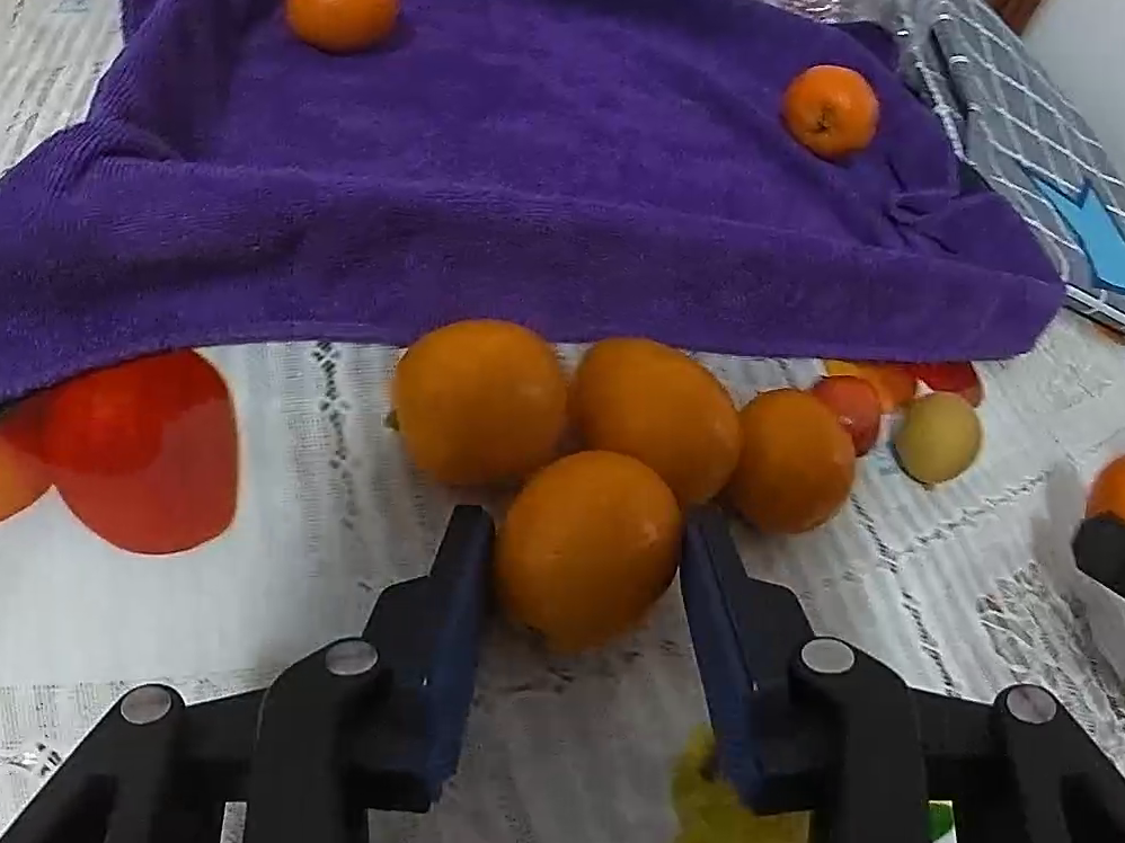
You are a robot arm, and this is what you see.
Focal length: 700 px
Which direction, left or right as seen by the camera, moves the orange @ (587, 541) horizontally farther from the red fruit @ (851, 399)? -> left
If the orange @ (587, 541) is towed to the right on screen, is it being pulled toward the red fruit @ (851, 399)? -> yes
